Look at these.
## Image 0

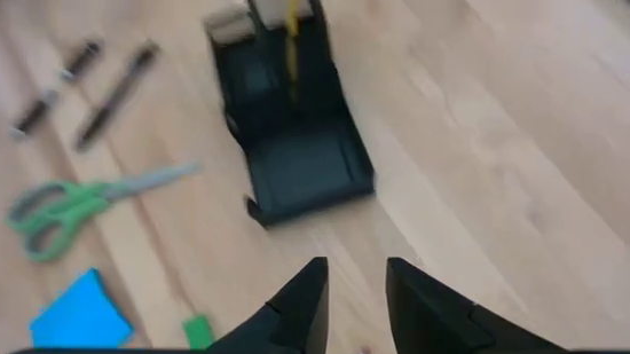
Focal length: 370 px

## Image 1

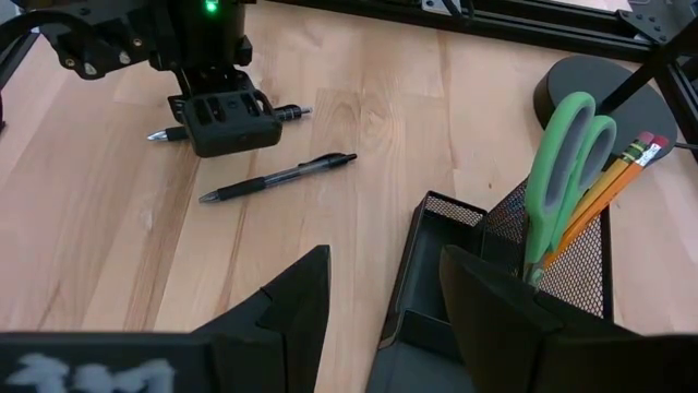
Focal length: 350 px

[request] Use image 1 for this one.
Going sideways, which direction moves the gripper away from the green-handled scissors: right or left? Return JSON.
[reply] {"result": "left"}
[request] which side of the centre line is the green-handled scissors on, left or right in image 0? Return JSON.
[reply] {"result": "left"}
